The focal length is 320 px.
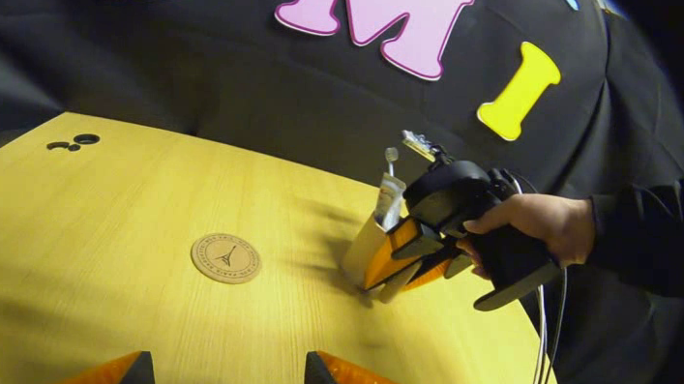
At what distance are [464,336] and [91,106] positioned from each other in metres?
0.874

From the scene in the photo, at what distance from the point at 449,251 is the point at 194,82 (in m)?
0.545

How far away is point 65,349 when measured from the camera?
0.473 ft

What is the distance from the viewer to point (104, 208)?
0.312 m

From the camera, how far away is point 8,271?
15.9 centimetres

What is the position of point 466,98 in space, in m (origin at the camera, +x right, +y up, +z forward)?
(0.309, 0.245, 0.659)

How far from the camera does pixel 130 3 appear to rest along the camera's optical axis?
1.188ft

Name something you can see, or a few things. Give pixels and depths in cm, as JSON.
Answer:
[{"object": "round coaster", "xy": [224, 258], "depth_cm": 34.3}]

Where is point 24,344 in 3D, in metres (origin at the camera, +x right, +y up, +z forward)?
(-0.247, -0.143, 0.120)

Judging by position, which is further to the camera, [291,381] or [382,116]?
[382,116]

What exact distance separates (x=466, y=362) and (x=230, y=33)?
0.715 m

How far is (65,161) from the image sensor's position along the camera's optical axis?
0.349 meters

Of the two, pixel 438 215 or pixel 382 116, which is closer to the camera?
pixel 438 215

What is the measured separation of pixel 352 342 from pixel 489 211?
0.217 m

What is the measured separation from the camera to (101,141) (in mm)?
441

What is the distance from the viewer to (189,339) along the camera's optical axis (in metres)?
0.228

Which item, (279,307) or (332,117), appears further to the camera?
(332,117)

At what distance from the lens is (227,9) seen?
43.6 centimetres
